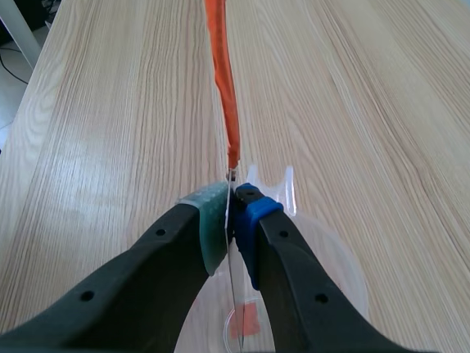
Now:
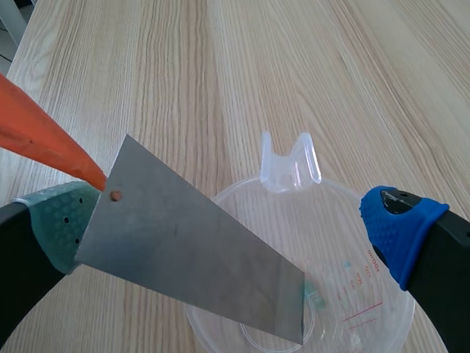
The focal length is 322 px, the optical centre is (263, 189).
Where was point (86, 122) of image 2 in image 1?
[89, 151]
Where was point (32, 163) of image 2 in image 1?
[39, 191]
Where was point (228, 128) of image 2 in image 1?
[220, 153]
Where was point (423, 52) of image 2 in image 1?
[414, 72]
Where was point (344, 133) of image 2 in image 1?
[332, 155]
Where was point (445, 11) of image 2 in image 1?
[438, 29]
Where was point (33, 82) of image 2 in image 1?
[43, 113]
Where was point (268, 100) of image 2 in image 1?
[259, 125]
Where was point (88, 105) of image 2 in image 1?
[91, 134]
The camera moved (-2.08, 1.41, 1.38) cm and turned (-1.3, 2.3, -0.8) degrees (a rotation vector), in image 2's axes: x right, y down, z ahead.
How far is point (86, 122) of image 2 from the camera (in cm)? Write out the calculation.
In image 1: (89, 151)
Lens distortion: small
Corrected for the turn = (89, 151) rotated by (1.3, -2.3, 0.8) degrees = (72, 140)
Parallax in y = 140 − 122 = 18 px
Pixels from centre = 140 − 189 = -49 px
Depth = (focal length × move down − pixels from centre × move ahead) ÷ parallax = (322 × 1.41 − (-49) × 1.38) ÷ 18 = (454.02 − (-67.62)) ÷ 18 = 521.64 ÷ 18 = 29.0 cm
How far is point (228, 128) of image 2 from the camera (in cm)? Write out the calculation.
In image 1: (220, 153)
Lens distortion: small
Corrected for the turn = (220, 153) rotated by (1.3, -2.3, 0.8) degrees = (207, 145)
Parallax in x = 207 − 228 = -21 px
Pixels from centre = 207 − 263 = -56 px
Depth = (focal length × move right − pixels from centre × move ahead) ÷ parallax = (322 × (-2.08) − (-56) × 1.38) ÷ (-21) = (-669.76 − (-77.28)) ÷ (-21) = -592.48 ÷ (-21) = 28.2 cm
